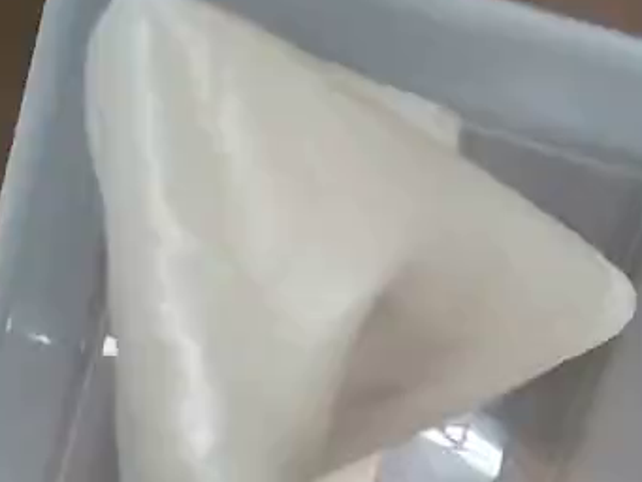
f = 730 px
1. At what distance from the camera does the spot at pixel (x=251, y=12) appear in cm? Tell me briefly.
Maybe 27.0 centimeters.
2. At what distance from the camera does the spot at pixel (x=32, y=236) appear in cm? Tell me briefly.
Maybe 23.9 centimeters.
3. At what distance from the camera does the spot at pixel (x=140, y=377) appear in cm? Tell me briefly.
Maybe 11.6 centimeters.
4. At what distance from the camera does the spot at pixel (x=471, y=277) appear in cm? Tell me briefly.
Maybe 16.1 centimeters.
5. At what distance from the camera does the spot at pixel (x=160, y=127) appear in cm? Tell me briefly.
Maybe 12.1 centimeters.
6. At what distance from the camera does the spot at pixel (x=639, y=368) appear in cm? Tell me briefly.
Maybe 30.1 centimeters.
